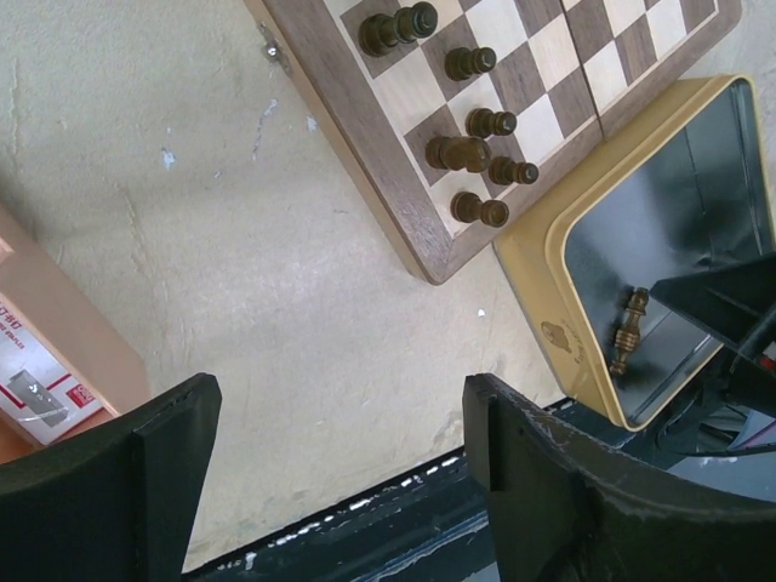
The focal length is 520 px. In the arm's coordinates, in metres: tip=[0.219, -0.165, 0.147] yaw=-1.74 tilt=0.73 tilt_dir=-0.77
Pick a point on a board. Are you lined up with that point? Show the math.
Board: at (387, 102)
Going straight down, the gripper lands at: (237, 284)
Offset right in the picture ≈ 0.070 m
Offset up in the picture ≈ 0.089 m
Picture right, in the arm's axes = (cos(yaw), sin(yaw)) = (cos(-1.74), sin(-1.74)) = (-0.168, -0.986)
Picture up, in the arm's axes = (-sin(yaw), cos(yaw)) = (0.986, -0.168)
Move = offset right × picture right + offset up × picture up = 0.070 × (-0.168, -0.986) + 0.089 × (0.986, -0.168) = (0.076, -0.084) m
Goal = tip + move = (0.219, -0.165) + (0.076, -0.084) = (0.295, -0.249) m
Distance to move = √(0.076² + (-0.084)²) = 0.113 m
Lined up (within 0.02 m)? 0.113 ≥ 0.02, so no
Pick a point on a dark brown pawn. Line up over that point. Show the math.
Dark brown pawn: at (490, 211)
Going straight down, the gripper lands at: (237, 284)
Offset right in the picture ≈ 0.113 m
Offset up in the picture ≈ 0.038 m
Picture right, in the arm's axes = (cos(yaw), sin(yaw)) = (cos(-1.74), sin(-1.74)) = (-0.168, -0.986)
Picture up, in the arm's axes = (-sin(yaw), cos(yaw)) = (0.986, -0.168)
Move = offset right × picture right + offset up × picture up = 0.113 × (-0.168, -0.986) + 0.038 × (0.986, -0.168) = (0.018, -0.118) m
Goal = tip + move = (0.219, -0.165) + (0.018, -0.118) = (0.237, -0.283) m
Distance to move = √(0.018² + (-0.118)²) = 0.119 m
Lined up before the move (within 0.02 m)? 0.119 ≥ 0.02, so no
